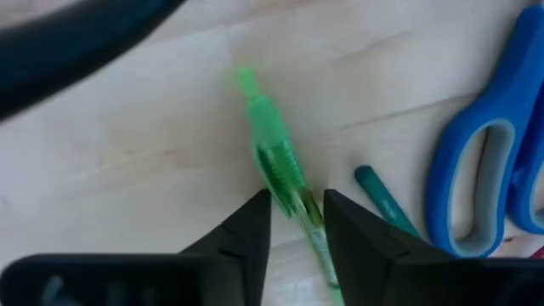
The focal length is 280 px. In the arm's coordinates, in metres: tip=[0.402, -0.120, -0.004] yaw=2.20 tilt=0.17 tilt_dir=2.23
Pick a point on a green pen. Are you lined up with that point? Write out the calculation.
Green pen: at (276, 161)
Where the gripper would land: (299, 204)
Offset right in the picture ≈ -0.010 m
Offset up in the picture ≈ 0.021 m
Picture right, in the arm's axes = (cos(yaw), sin(yaw)) = (cos(2.20), sin(2.20)) = (-0.589, 0.808)
Picture up, in the arm's axes = (-sin(yaw), cos(yaw)) = (-0.808, -0.589)
Move = offset right × picture right + offset up × picture up = -0.010 × (-0.589, 0.808) + 0.021 × (-0.808, -0.589) = (-0.011, -0.020) m
Goal = tip + move = (0.402, -0.120) + (-0.011, -0.020) = (0.391, -0.140) m
Length of the move = √((-0.011)² + (-0.020)²) = 0.023 m
Lined up (within 0.02 m)? 0.023 ≥ 0.02, so no
